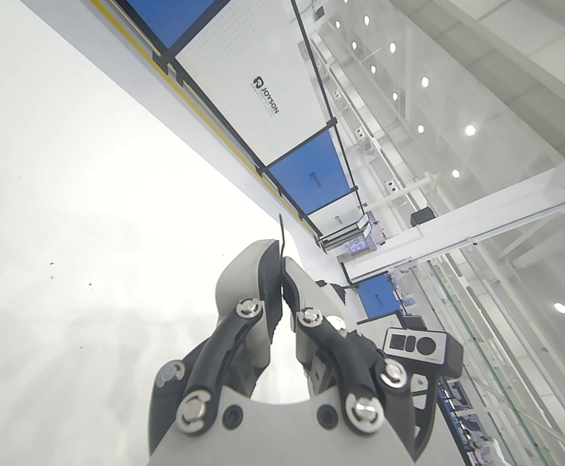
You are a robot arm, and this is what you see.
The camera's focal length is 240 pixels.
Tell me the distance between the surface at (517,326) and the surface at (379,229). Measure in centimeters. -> 301.3cm
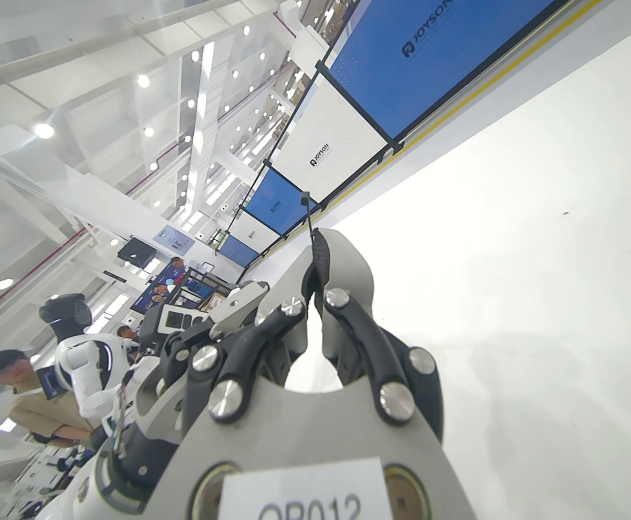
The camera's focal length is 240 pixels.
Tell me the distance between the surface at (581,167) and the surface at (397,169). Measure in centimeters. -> 197.0cm
